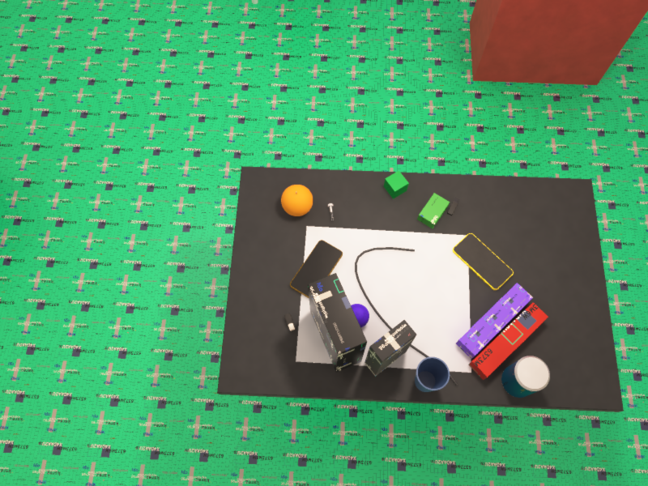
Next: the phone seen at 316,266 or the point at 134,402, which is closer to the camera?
The phone seen at 316,266
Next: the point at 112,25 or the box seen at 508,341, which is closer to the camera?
The box seen at 508,341
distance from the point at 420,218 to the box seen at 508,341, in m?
0.36 m
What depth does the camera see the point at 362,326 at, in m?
1.37 m
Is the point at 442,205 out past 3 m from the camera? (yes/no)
No
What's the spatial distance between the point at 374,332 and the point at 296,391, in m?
0.23 m
